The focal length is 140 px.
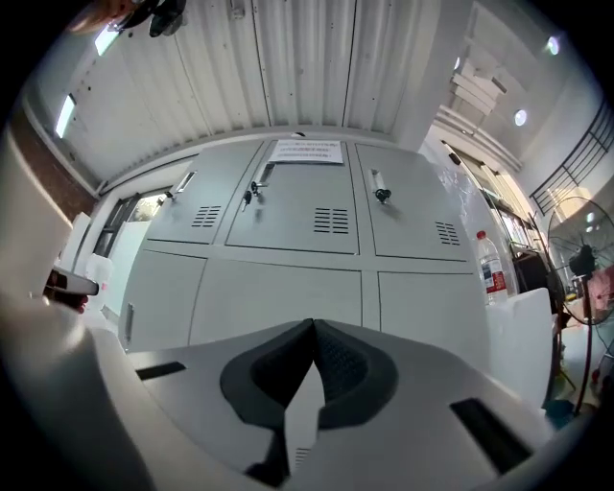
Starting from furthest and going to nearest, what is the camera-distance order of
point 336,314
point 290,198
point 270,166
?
point 270,166, point 290,198, point 336,314

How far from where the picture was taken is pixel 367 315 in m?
0.21

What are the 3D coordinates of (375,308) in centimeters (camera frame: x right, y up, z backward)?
(10.5, -9.7, -21.4)

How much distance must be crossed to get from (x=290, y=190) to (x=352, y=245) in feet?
0.63

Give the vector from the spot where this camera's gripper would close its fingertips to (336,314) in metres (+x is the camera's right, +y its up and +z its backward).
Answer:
(0.046, -0.049, -0.106)

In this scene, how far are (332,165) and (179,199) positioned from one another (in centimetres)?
45.4

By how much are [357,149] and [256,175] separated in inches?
13.02

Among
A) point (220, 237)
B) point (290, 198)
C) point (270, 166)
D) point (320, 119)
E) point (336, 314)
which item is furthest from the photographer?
point (320, 119)

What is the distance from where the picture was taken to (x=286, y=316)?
0.21 metres

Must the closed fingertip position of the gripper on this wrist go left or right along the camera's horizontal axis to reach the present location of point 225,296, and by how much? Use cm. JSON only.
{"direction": "left", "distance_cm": 13.9}

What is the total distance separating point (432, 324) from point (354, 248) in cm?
20.2

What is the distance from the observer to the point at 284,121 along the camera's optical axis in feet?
3.85

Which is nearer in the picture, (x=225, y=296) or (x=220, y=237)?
(x=225, y=296)

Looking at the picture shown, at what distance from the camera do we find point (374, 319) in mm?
207

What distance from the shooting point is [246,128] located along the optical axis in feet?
3.99

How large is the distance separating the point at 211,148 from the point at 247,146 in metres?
0.19

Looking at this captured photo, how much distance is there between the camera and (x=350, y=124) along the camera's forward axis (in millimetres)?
1156

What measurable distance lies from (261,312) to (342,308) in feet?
0.42

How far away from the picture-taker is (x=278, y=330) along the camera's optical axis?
0.09 meters

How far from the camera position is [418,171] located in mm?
374

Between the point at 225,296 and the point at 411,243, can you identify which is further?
the point at 411,243

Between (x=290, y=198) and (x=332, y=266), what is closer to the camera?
(x=332, y=266)

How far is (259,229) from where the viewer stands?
0.915ft

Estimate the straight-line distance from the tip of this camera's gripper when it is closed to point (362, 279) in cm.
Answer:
15.9

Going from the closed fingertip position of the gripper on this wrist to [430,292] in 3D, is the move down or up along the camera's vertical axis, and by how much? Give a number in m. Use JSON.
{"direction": "down", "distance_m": 0.030}

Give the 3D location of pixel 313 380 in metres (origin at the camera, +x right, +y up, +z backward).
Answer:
(0.003, -0.195, -0.171)

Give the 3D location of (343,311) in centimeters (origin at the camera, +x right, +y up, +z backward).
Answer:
(5.2, -9.9, -21.4)
